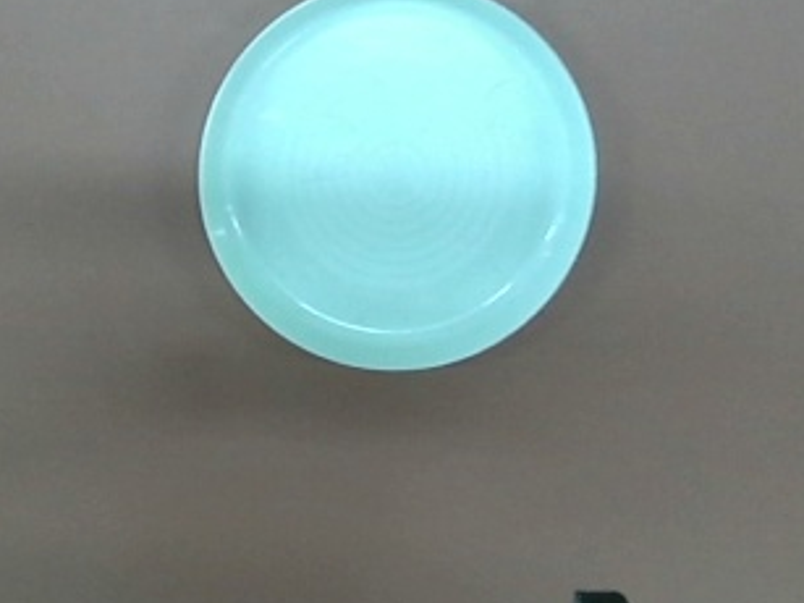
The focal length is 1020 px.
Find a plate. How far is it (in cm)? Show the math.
Position in the image: (399, 142)
Endpoints: (200, 174), (595, 174)
Span in pixels = 595 - 200 = 395 px
Actual span ≈ 18.6 cm
Depth = focal length * actual span / span in pixels = 1020 * 18.6 / 395 = 48.0 cm
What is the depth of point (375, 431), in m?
0.510
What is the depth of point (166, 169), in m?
0.484
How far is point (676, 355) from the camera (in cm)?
50.5
